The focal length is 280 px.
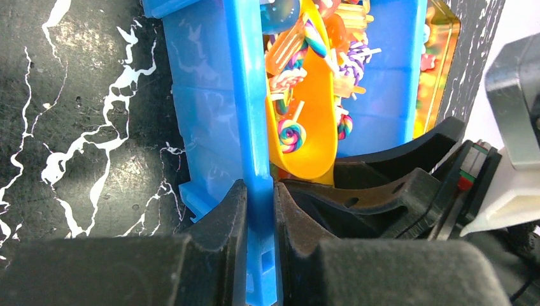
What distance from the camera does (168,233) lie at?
0.227m

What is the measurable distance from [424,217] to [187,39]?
15.0 cm

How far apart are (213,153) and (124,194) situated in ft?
0.261

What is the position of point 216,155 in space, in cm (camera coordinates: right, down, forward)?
(-2.9, 0.0, 16.7)

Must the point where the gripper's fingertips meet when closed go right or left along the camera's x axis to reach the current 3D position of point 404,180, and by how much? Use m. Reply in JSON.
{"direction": "right", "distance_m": 0.068}

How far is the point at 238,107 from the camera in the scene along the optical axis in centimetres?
11.5

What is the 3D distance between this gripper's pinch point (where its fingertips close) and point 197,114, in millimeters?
65

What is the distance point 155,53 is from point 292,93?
3.93 inches

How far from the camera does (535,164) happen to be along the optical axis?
0.096 meters

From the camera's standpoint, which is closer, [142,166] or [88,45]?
[88,45]

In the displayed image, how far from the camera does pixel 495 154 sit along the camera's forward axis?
0.134 meters

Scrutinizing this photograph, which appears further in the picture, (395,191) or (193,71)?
(193,71)

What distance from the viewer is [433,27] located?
14.65 inches

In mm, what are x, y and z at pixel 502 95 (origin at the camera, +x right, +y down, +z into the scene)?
(81, -21, 92)

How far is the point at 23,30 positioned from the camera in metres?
0.146

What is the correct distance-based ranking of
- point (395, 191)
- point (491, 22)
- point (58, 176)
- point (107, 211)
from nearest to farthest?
point (395, 191), point (58, 176), point (107, 211), point (491, 22)

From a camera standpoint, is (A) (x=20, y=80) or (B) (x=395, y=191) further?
(A) (x=20, y=80)

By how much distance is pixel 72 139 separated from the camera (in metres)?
0.171

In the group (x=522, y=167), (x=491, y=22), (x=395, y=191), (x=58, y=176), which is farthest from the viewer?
(x=491, y=22)

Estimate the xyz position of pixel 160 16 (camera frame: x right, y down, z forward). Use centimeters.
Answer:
(-6.7, -8.8, 17.4)

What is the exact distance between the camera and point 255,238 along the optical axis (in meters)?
0.135

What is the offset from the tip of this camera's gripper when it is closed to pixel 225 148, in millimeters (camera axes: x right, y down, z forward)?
(-19, -21, 4)

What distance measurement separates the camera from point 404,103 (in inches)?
8.08

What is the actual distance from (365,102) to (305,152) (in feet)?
0.226

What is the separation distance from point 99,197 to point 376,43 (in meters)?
0.231

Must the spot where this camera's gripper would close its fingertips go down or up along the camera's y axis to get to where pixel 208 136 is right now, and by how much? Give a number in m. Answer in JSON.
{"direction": "up", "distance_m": 0.029}

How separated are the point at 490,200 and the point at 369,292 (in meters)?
0.114
